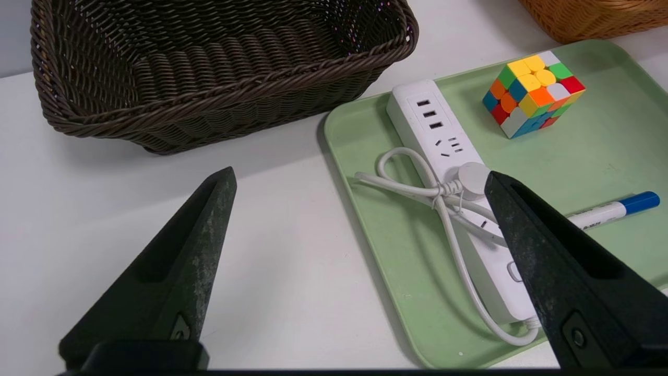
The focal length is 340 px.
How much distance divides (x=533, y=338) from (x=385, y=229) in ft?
0.461

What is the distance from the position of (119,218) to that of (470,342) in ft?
1.062

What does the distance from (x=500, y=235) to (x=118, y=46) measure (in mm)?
414

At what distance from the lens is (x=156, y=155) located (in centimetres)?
33.7

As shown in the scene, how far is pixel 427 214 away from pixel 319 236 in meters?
0.102

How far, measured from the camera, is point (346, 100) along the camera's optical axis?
0.348 m

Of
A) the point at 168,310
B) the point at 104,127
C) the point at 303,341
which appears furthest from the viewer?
the point at 303,341

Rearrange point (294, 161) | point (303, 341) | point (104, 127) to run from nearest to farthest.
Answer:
1. point (104, 127)
2. point (303, 341)
3. point (294, 161)

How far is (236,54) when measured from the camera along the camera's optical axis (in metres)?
0.381

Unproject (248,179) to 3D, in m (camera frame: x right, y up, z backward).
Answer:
(-0.082, 0.010, -0.328)

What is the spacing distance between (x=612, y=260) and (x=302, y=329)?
23.2cm

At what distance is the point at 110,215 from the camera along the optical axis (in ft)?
1.013

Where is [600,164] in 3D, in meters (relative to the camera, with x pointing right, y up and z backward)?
(0.275, 0.026, -0.343)

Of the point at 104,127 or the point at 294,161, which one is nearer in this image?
the point at 104,127

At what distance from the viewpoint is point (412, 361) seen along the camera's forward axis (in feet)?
0.859

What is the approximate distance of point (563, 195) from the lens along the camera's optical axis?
0.326 metres

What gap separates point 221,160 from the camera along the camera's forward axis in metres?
0.336

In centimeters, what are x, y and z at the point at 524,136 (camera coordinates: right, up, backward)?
(20.3, 5.7, -35.5)

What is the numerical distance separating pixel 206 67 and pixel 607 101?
45.5cm

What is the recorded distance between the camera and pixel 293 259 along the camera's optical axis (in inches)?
11.60

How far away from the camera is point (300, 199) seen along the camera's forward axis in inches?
12.60

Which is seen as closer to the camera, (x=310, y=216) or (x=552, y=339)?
(x=552, y=339)

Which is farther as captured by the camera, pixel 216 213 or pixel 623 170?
pixel 623 170
